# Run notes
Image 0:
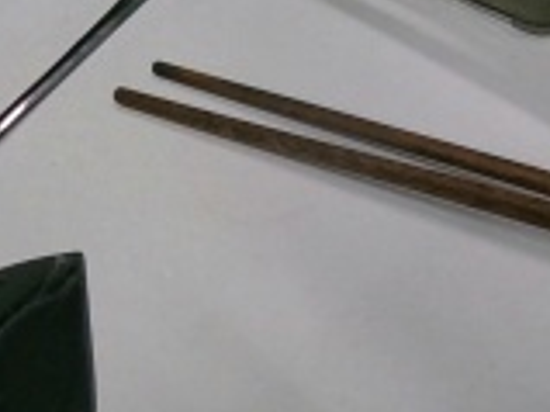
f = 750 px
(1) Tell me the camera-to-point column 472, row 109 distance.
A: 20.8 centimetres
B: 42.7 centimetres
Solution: A
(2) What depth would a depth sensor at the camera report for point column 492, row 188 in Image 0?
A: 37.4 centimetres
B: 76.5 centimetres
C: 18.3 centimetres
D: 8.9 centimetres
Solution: C
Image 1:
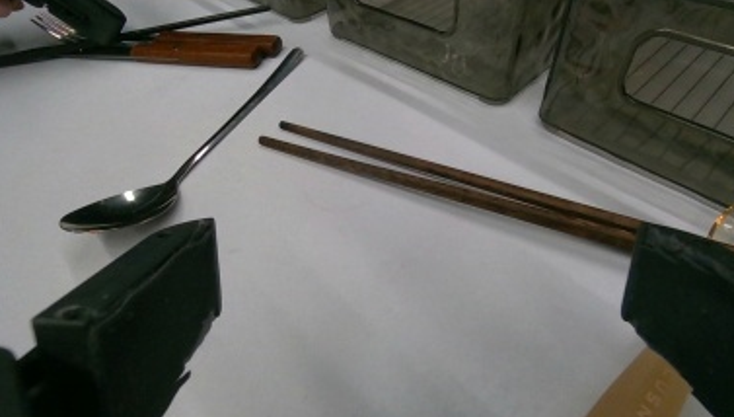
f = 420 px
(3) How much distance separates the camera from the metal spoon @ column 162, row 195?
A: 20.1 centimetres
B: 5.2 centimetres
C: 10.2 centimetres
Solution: A
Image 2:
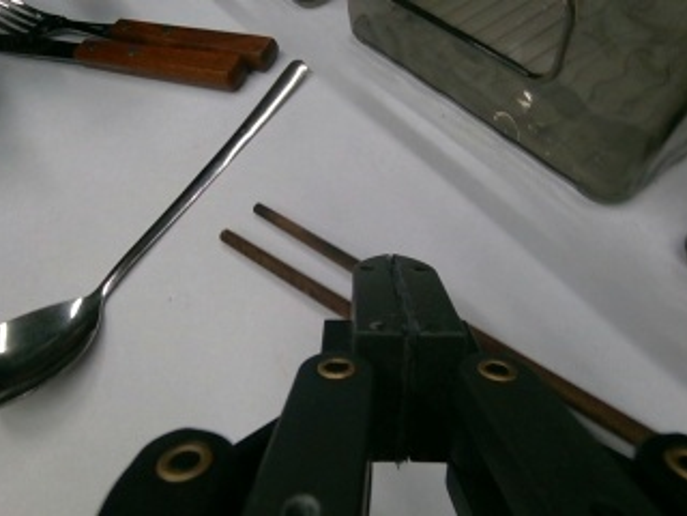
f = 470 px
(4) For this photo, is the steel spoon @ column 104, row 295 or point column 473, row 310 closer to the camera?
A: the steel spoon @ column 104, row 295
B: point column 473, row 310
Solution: B
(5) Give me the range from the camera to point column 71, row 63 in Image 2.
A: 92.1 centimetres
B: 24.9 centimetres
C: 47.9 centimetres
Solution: B
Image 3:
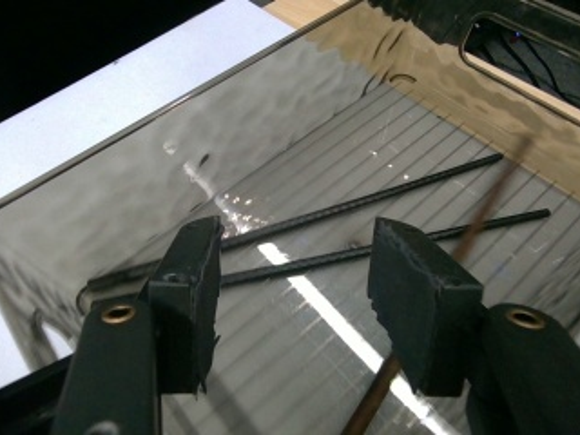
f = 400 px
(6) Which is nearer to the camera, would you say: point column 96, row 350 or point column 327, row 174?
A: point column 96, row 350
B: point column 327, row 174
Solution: A
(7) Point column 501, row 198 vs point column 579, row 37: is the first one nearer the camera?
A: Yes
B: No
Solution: B
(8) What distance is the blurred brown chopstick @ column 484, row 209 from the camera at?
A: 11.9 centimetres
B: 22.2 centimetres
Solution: B
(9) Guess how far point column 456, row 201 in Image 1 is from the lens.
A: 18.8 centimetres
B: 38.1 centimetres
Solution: A
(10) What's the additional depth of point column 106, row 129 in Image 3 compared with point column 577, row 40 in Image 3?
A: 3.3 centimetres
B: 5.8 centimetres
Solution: B
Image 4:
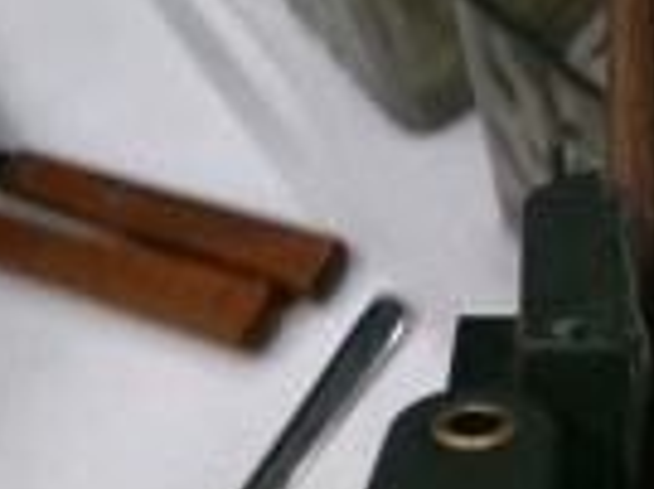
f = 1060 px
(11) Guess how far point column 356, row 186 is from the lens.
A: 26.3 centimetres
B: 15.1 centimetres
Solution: A
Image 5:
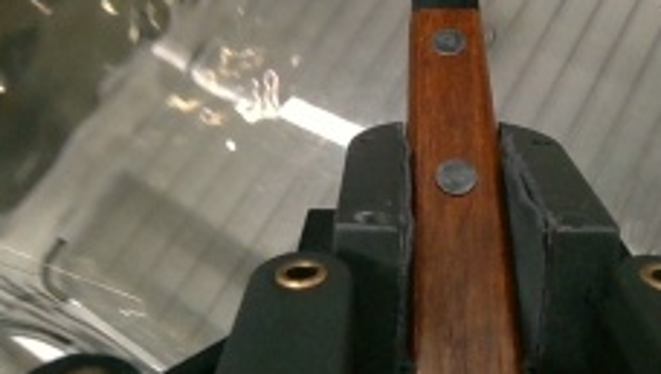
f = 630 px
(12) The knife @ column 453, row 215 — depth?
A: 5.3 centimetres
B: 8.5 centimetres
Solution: B
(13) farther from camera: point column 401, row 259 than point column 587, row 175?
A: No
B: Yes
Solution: A
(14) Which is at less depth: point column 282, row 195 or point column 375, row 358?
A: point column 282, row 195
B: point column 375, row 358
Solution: B
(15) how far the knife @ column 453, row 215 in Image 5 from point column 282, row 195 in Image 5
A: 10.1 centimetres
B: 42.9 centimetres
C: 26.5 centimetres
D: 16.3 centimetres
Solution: A
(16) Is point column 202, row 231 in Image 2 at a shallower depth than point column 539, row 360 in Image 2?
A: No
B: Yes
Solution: A
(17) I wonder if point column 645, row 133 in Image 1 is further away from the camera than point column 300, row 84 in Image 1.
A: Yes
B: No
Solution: B
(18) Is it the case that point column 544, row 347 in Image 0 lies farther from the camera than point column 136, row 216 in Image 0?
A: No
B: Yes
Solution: A
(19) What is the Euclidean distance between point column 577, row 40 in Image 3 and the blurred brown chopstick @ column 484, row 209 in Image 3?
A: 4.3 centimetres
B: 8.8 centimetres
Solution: B
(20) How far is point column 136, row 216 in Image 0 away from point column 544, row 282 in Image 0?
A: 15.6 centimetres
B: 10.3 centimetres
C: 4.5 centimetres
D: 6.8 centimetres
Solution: B
